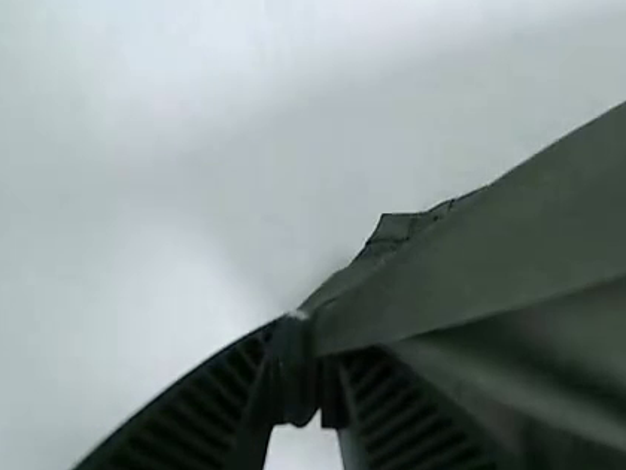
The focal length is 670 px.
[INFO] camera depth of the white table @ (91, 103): 229 millimeters.
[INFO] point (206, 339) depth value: 232 millimeters.
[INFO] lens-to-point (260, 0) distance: 215 millimeters.
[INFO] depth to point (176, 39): 221 millimeters.
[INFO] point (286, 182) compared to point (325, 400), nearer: Point (325, 400).
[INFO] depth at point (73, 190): 234 millimeters.
